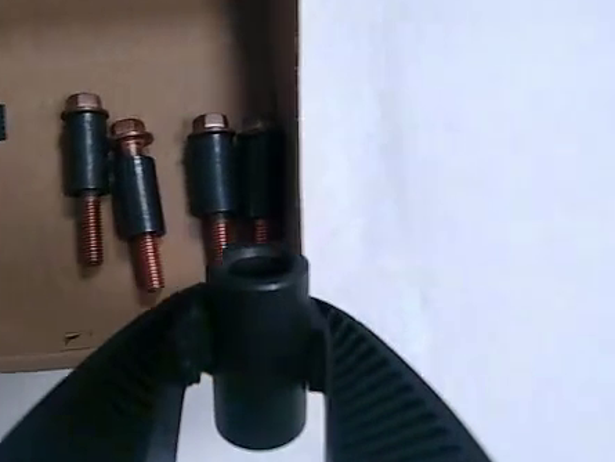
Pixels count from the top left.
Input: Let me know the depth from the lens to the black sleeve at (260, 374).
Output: roughly 12.6 cm
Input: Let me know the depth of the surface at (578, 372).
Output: roughly 25.6 cm
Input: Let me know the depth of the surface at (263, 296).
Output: roughly 11.9 cm
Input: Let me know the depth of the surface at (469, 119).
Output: roughly 27.4 cm
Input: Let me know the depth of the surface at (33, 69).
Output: roughly 27.5 cm
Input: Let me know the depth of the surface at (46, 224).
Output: roughly 26.3 cm
